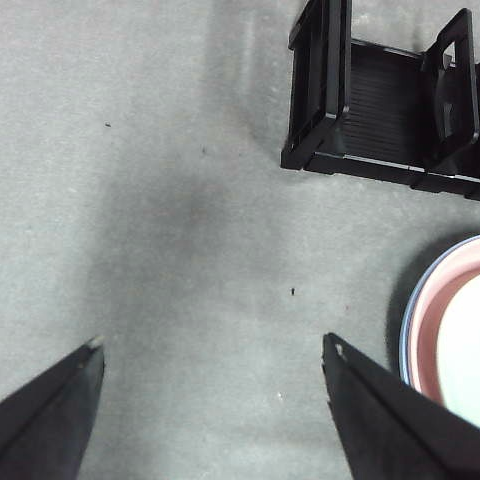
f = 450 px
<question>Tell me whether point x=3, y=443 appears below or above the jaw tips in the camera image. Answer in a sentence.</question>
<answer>In the camera image, point x=3, y=443 is below the jaw tips.</answer>
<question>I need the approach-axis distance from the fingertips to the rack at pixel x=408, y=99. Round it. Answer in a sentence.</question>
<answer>The gripper's remaining advance to be level with the rack at pixel x=408, y=99 is 0.30 m.</answer>
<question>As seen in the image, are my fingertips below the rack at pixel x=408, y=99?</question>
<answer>Yes.</answer>
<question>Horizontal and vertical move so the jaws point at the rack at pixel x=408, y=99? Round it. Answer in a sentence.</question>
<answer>Along its own axes, the gripper should go toward the rack at pixel x=408, y=99 by 0.16 m to the right and 0.05 m up.</answer>
